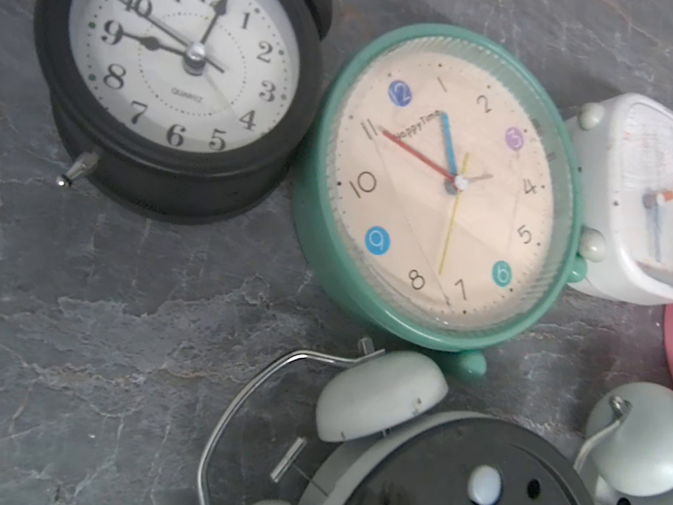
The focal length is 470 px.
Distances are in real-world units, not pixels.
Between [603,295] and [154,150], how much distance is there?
206 millimetres

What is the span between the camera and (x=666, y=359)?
25.7 centimetres

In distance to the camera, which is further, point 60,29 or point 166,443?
point 166,443

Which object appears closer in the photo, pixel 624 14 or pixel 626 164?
pixel 626 164

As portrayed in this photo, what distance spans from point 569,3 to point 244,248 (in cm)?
23.3

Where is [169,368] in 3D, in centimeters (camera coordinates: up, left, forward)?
(-3.9, 5.9, 18.0)

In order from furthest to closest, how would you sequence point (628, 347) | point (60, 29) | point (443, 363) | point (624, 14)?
point (624, 14), point (628, 347), point (443, 363), point (60, 29)

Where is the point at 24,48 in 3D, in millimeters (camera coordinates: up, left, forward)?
(68, 108, 177)

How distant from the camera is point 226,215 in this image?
7.21 inches

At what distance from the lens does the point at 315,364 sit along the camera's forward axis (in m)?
0.196

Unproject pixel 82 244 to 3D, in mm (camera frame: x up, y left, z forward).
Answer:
(3, 87, 176)

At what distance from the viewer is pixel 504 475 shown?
0.158 m

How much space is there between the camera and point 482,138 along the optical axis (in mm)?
198

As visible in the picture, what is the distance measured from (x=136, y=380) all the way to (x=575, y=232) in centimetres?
18.2

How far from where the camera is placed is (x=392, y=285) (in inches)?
6.91

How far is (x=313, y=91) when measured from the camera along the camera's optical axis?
0.159 metres

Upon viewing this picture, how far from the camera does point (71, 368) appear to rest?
171mm

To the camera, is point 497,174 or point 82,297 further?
point 497,174

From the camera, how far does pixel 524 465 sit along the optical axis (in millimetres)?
160

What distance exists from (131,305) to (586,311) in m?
0.218

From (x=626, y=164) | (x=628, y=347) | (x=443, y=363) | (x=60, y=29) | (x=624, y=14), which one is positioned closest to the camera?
(x=60, y=29)

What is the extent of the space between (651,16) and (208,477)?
1.160 feet

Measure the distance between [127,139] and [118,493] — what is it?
0.111 meters
